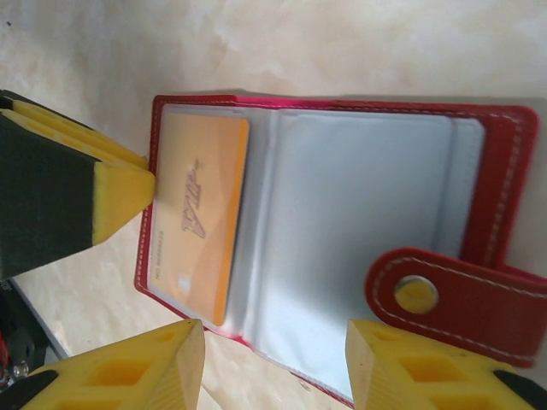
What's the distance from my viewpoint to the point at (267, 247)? Somewhere near 0.127 m.
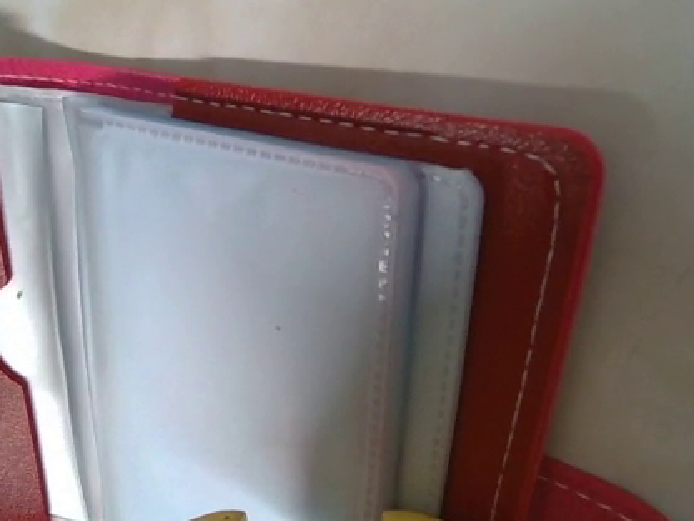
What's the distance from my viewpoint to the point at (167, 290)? Somewhere near 0.100 m.
